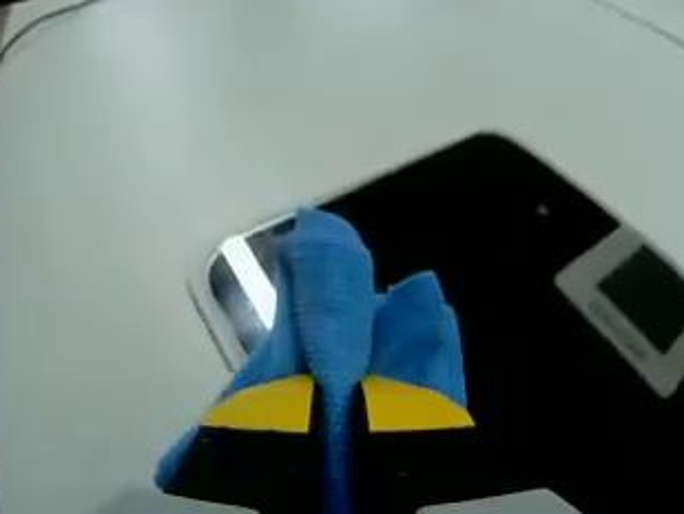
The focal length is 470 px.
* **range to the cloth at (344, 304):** 0.12 m
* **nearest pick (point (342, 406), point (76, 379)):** point (342, 406)
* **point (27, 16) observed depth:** 0.36 m
